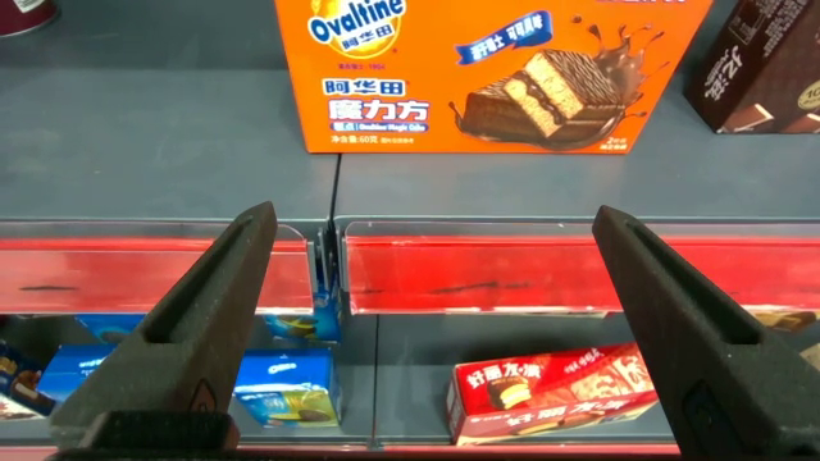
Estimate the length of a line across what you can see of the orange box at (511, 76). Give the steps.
Real size ≈ 17.7 cm
Opposite edges: (291, 76), (672, 76)
Size in pixels = 672 - 291 = 381 px
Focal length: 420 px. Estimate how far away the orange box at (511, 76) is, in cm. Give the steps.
Depth = focal length * real size / size in pixels = 420 * 17.7 / 381 = 19.5 cm
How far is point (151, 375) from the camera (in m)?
0.067
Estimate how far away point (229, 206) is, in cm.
20.5
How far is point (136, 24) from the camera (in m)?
0.310
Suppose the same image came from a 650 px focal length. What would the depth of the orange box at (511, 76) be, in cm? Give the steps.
Depth = focal length * real size / size in pixels = 650 * 17.7 / 381 = 30.2 cm
